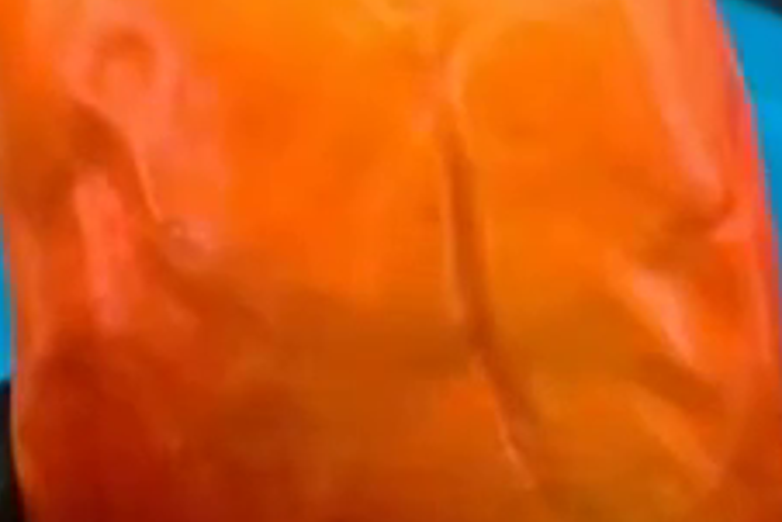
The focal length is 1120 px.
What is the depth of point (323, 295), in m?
0.062
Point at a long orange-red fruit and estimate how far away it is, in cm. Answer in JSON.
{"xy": [406, 409], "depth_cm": 6.2}
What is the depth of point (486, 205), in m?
0.063
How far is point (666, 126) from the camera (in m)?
0.066
